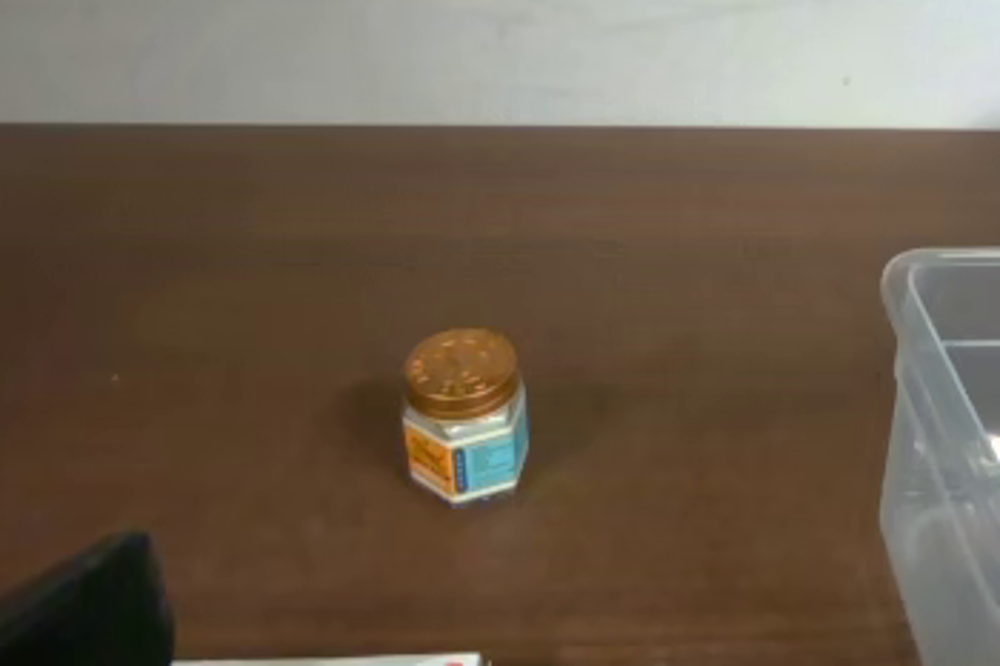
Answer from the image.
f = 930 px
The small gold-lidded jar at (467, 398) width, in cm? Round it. 4 cm
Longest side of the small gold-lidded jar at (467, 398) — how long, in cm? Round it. 6 cm
